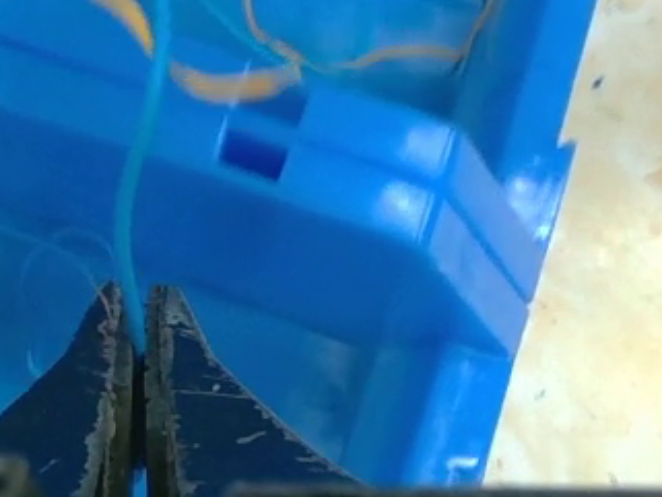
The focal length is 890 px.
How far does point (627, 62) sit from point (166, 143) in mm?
185

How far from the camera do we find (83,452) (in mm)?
79

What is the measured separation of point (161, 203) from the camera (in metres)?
0.176

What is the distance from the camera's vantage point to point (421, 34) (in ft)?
0.920

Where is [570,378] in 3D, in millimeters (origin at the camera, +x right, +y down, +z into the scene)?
(63, 35, 268)

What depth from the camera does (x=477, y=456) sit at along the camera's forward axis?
0.670 feet

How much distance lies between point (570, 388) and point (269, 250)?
11.8 centimetres

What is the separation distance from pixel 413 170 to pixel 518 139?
0.236 feet

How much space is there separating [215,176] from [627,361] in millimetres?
162

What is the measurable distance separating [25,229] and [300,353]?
0.283 ft

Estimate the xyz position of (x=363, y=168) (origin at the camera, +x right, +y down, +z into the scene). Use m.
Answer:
(0.005, -0.014, 0.153)

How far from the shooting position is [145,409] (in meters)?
0.096

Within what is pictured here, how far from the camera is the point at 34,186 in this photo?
202mm

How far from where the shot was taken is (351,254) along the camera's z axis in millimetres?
167

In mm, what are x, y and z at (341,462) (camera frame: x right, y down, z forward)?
(1, 57, 248)

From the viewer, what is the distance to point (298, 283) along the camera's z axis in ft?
0.670

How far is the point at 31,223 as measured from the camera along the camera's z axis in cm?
24.9

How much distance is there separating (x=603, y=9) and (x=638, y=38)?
0.044 feet
